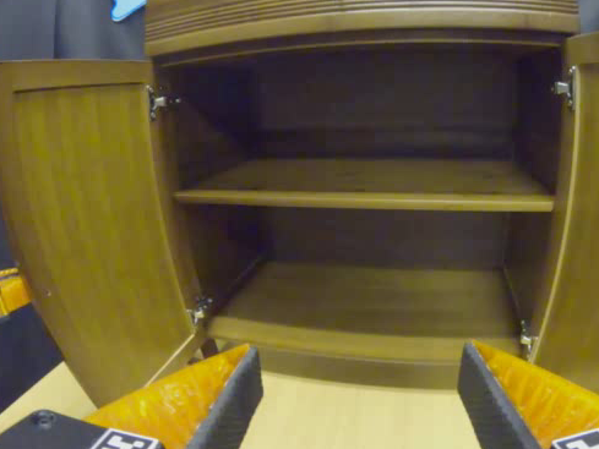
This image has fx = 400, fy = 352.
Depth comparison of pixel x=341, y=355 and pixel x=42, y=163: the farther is pixel x=341, y=355.
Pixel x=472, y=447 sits 16.9 in from the camera.
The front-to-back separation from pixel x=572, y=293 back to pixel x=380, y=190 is 5.7 in.
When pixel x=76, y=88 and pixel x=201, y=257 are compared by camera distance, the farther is pixel x=201, y=257.
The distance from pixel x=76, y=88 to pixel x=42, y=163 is 4.0 in.
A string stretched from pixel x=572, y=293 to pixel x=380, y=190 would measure 11.1 in.
